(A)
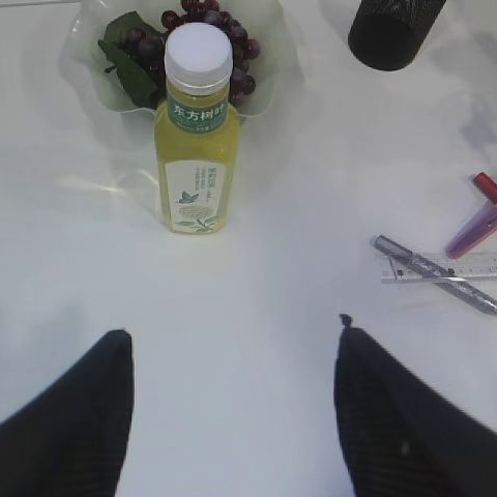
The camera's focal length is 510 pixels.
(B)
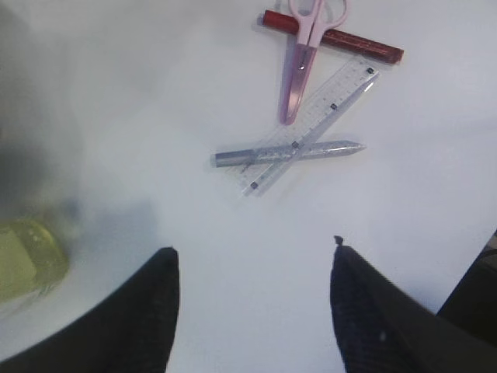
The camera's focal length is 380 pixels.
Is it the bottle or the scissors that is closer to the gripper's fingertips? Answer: The bottle
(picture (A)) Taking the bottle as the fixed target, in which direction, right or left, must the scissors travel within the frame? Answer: Left
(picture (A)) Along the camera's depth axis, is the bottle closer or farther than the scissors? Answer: Closer
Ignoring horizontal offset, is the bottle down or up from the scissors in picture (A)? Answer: Up
